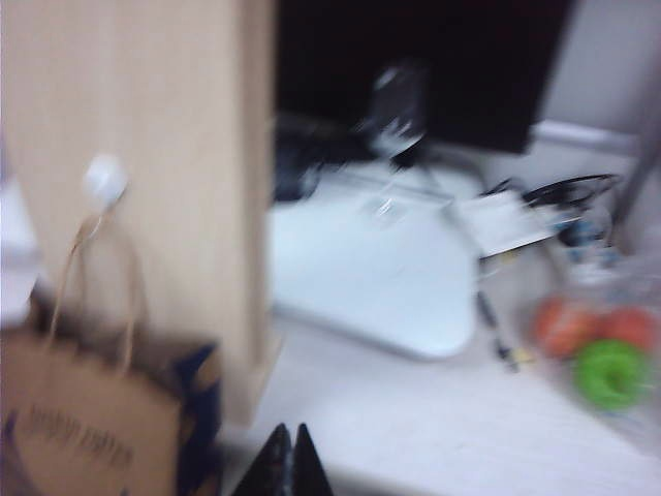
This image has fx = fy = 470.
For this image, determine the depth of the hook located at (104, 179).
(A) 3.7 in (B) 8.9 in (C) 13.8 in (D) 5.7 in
C
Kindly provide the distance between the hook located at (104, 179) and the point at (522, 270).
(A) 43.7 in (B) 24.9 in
B
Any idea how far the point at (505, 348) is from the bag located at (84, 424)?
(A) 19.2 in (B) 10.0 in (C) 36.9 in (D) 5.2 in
A
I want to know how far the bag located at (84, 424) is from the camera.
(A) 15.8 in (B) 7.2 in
A
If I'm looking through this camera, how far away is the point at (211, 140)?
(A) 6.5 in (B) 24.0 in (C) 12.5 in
C
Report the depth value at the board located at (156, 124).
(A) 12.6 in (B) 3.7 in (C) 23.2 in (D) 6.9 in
A
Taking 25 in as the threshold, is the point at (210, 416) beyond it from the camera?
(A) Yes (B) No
B
